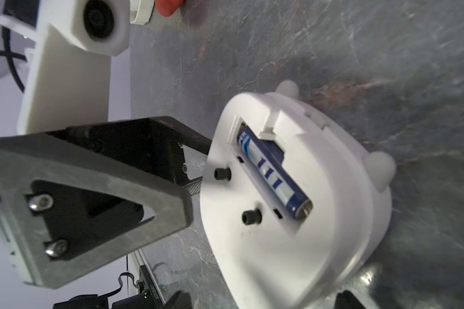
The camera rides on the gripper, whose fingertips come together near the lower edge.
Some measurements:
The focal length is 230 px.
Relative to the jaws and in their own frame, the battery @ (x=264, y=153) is 0.1 cm to the right, 5.4 cm up and 2.8 cm forward.
